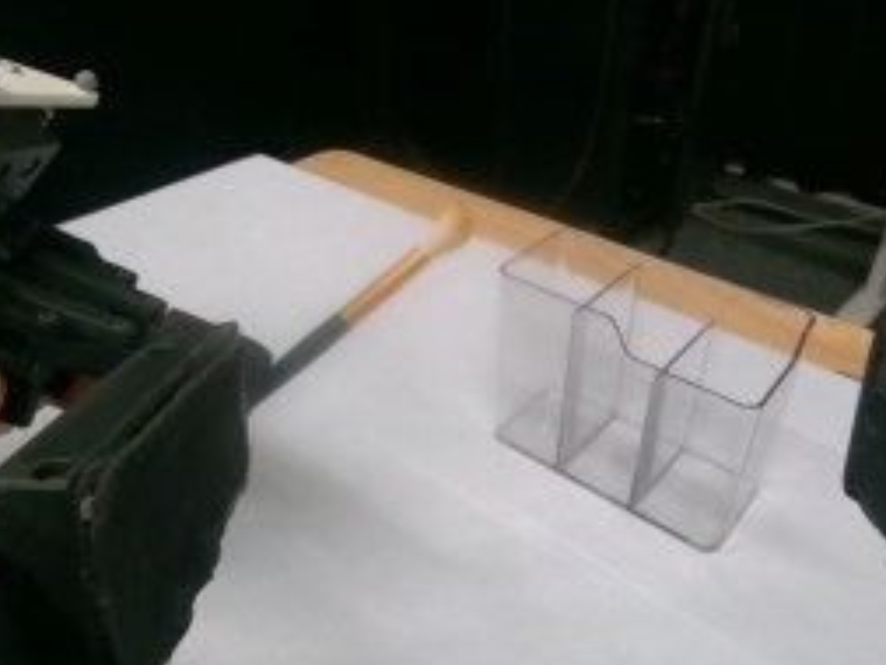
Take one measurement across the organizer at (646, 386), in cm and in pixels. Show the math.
True size ≈ 10.6 cm
Edge pixels: (591, 488), (664, 280)
Apparent size = √((664 − 591)² + (488 − 280)²) = 220 px
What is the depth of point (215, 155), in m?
1.441
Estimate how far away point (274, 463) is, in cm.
38.4
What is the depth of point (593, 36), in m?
1.529
